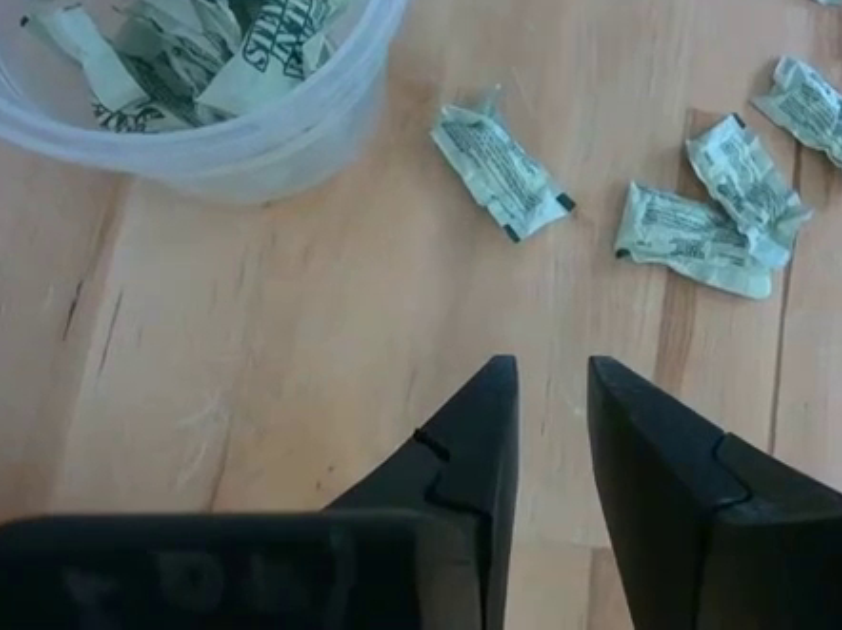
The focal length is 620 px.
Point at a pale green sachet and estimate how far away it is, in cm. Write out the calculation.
Position in the image: (732, 162)
Opposite edges: (710, 130), (792, 247)
Span in the image = √((792 − 710)² + (247 − 130)²) = 143 px
True span ≈ 5.0 cm
Depth = focal length × true span / span in the image = 620 × 5.0 / 143 = 21.7 cm
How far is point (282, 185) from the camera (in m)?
0.19
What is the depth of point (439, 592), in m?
0.04
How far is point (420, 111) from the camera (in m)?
0.21
